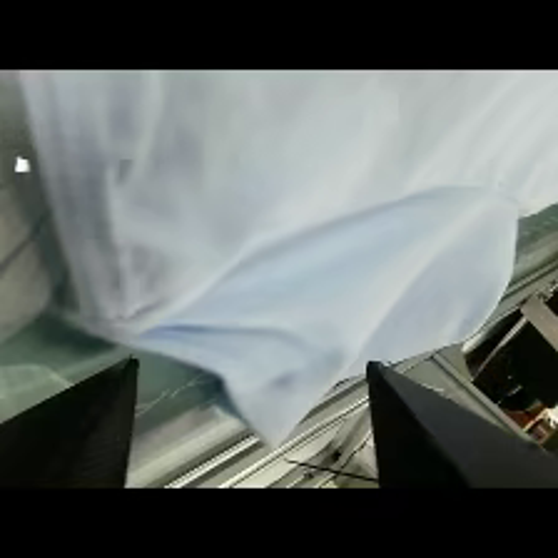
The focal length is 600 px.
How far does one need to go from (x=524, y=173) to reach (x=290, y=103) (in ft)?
0.671

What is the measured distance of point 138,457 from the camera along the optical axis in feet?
0.747

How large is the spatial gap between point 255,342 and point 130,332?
6.3 cm

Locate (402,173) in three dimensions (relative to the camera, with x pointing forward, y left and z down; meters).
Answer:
(0.218, -0.052, -0.042)

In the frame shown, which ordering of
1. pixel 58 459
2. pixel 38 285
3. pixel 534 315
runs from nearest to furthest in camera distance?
pixel 58 459 < pixel 38 285 < pixel 534 315

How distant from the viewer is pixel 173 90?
123mm

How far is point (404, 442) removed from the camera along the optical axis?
97 millimetres

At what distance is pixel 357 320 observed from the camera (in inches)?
9.76

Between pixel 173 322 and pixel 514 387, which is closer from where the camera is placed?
pixel 173 322

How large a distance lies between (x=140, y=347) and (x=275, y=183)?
63 millimetres

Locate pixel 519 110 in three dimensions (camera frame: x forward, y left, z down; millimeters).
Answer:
(252, -109, -75)

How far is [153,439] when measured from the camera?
22.6 cm

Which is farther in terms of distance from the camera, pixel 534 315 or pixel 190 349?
pixel 534 315

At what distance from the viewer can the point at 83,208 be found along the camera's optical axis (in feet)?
0.421

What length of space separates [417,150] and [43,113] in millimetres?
144

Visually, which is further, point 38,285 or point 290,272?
point 290,272

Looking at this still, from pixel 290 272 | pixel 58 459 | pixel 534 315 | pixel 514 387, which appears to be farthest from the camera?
pixel 514 387

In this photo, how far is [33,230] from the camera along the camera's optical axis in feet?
0.405

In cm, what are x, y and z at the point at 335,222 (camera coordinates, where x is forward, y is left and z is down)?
(21.0, -2.6, -2.3)

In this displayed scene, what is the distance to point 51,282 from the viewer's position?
0.447 ft

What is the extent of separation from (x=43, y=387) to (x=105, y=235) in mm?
50

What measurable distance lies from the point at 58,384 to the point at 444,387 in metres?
0.277

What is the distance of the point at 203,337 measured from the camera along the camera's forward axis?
19.9 cm
